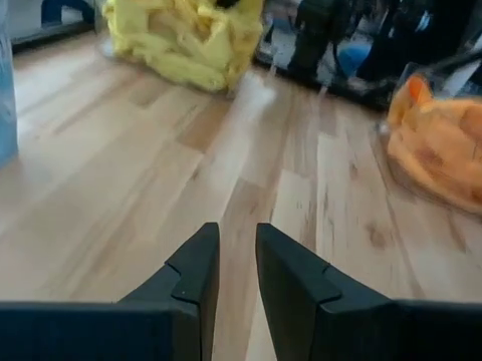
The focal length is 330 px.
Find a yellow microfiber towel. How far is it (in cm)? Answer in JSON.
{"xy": [190, 38], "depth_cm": 45.3}
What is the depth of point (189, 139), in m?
0.38
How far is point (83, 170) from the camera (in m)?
0.29
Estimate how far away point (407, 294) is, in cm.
27.8
